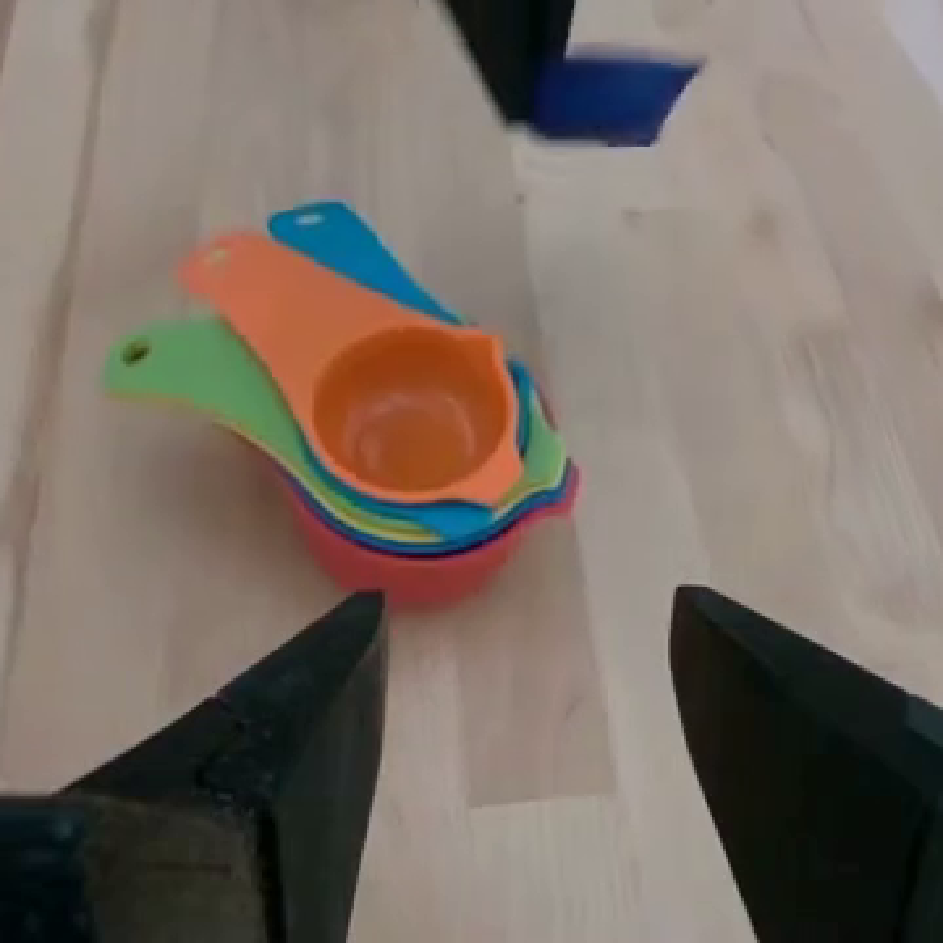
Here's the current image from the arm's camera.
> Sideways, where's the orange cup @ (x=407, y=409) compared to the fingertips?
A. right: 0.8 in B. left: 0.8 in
B. left: 0.8 in
